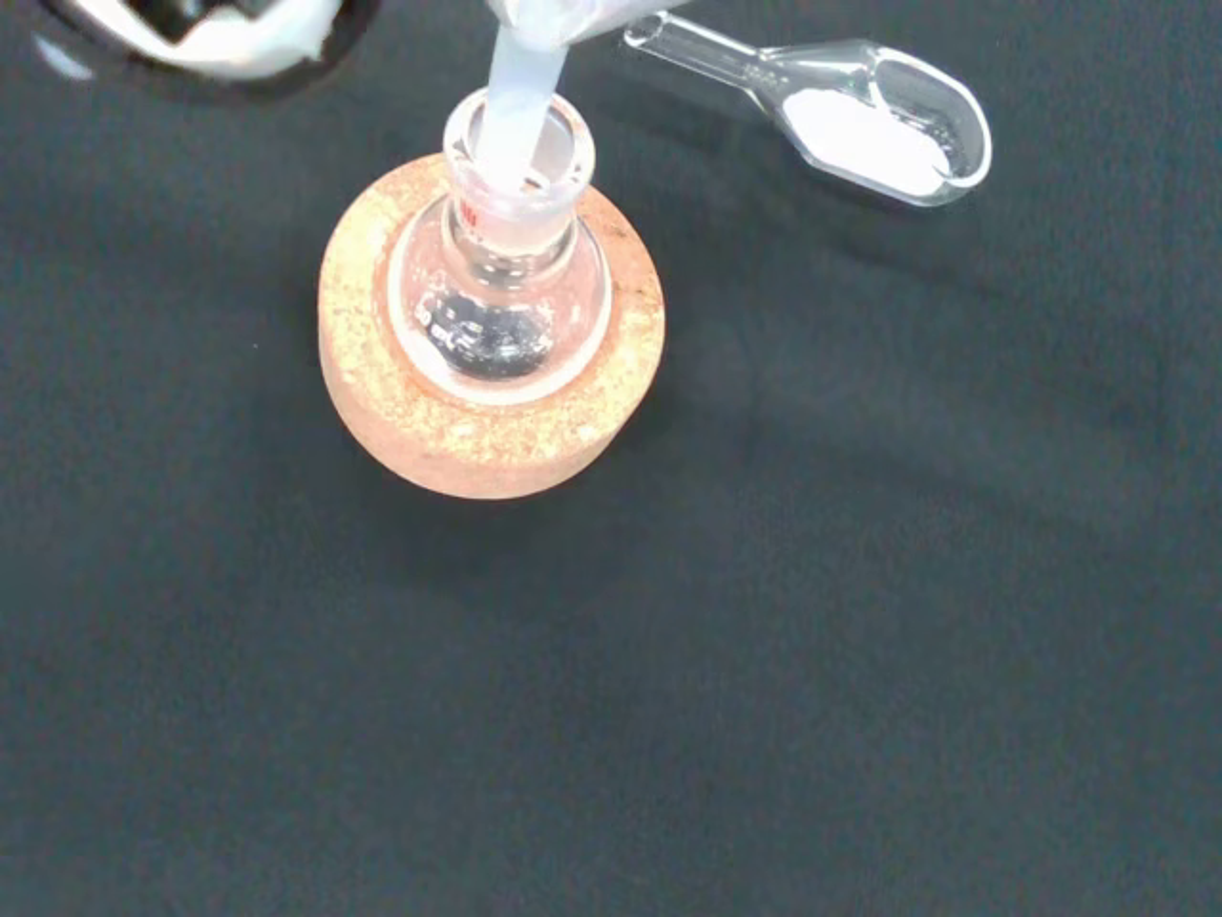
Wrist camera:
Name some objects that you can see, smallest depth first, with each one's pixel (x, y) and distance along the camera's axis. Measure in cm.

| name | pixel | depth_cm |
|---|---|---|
| clear glass flask | [497, 297] | 24.8 |
| white powder | [844, 132] | 33.1 |
| glass weighing scoop | [890, 123] | 33.4 |

